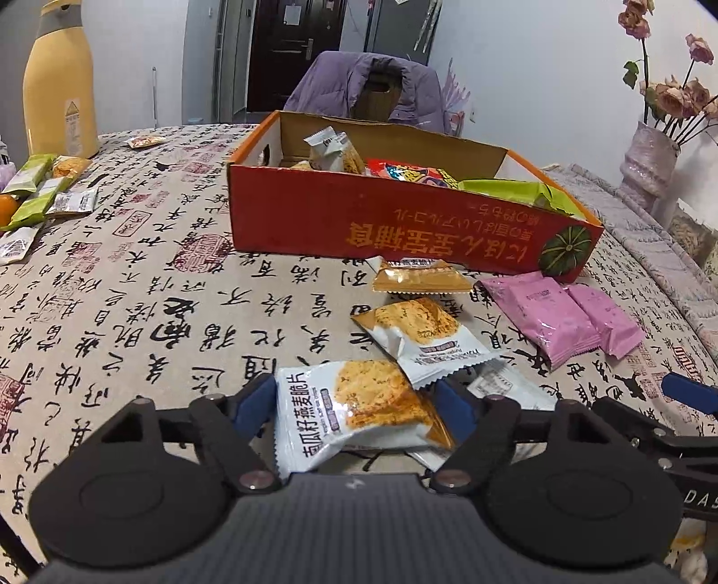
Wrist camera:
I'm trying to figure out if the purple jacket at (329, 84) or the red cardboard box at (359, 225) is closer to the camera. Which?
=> The red cardboard box.
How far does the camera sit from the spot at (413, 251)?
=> 26.1 cm.
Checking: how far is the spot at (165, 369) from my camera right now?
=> 16.1 cm.
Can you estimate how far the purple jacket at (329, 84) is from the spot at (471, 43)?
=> 136.8 cm.
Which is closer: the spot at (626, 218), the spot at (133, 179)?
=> The spot at (133, 179).
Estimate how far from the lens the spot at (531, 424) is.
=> 9.1 cm.
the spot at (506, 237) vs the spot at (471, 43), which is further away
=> The spot at (471, 43).
